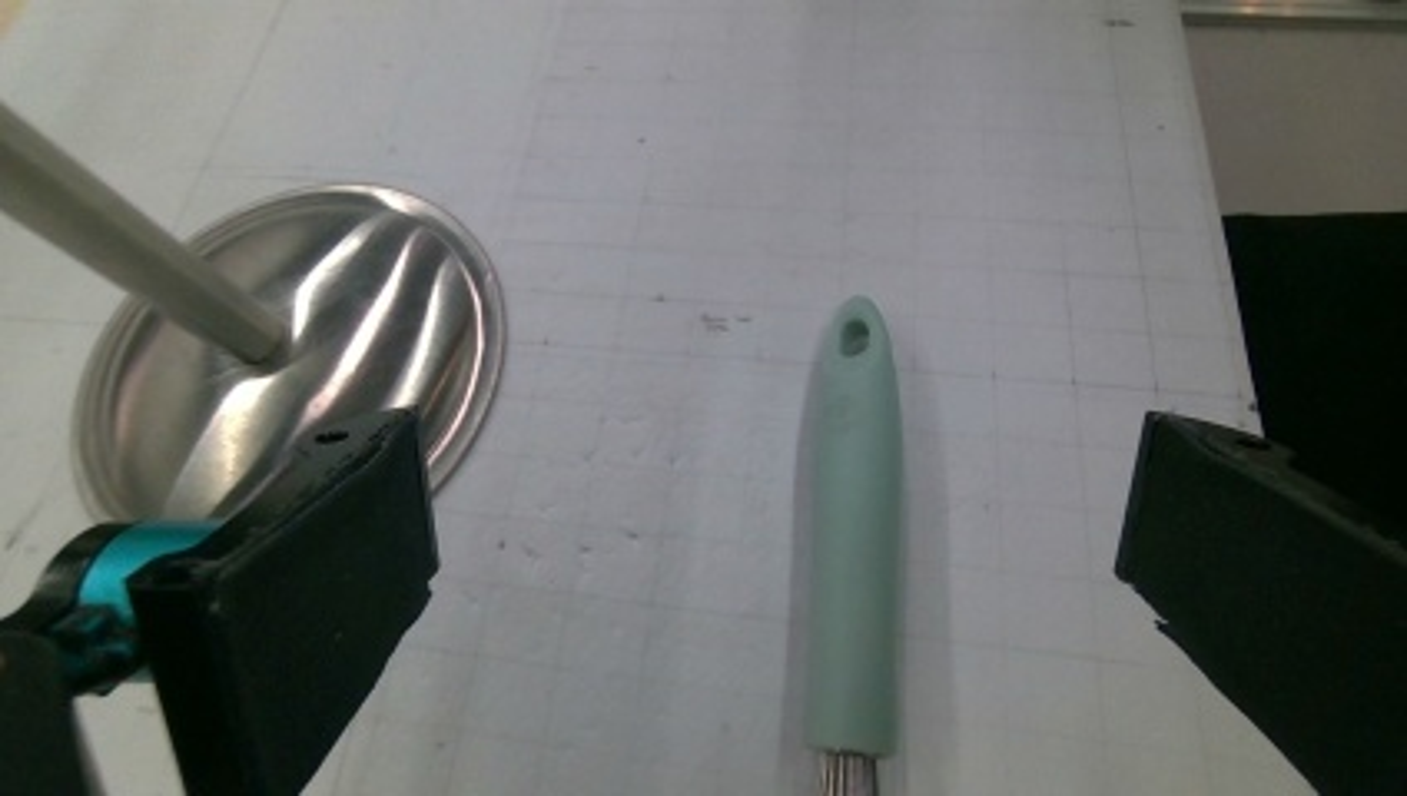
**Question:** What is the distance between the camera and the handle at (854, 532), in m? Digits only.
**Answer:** 0.184

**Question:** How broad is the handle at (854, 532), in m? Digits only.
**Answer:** 0.022

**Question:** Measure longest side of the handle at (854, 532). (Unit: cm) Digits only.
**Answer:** 12.3

